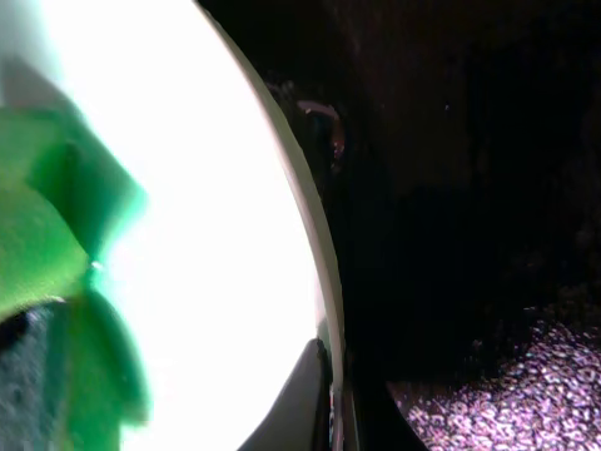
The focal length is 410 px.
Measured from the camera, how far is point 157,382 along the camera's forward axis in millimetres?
132

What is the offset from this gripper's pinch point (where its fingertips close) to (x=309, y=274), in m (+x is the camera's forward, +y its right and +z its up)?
(0.002, -0.005, 0.023)

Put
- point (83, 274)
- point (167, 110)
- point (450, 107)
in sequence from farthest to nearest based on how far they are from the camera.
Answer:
point (83, 274) → point (167, 110) → point (450, 107)

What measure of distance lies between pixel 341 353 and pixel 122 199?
0.251ft

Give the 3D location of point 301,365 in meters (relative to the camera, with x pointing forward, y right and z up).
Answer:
(0.079, 0.000, -0.027)

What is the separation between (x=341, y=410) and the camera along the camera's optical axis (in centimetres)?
8.0

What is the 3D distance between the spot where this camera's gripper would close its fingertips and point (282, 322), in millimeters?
17

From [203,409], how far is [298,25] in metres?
0.11

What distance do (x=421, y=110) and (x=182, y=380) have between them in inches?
4.06

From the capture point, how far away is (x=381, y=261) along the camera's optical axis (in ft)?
0.30

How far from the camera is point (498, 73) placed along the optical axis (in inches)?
2.80

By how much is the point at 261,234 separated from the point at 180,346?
0.155 feet

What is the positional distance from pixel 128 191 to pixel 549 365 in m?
0.11

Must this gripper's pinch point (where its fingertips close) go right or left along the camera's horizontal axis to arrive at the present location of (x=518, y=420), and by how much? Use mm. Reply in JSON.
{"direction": "right", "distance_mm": 42}

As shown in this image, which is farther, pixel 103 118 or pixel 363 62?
pixel 103 118

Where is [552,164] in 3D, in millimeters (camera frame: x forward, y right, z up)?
(71, 46, 11)

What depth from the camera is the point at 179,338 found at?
0.12 m

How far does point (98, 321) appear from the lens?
135 mm

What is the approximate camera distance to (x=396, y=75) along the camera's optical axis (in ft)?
0.26

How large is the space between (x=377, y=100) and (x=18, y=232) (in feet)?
0.31

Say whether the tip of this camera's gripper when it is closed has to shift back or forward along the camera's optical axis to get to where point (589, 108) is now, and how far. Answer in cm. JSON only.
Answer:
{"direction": "back", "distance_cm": 2.9}

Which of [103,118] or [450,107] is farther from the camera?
[103,118]

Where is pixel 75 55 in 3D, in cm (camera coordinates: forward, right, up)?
(11.3, -6.0, 4.6)

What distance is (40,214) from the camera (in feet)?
0.37

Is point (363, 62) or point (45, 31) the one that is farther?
point (45, 31)

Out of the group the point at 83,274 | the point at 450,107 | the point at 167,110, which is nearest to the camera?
the point at 450,107

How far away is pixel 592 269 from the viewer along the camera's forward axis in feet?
0.24
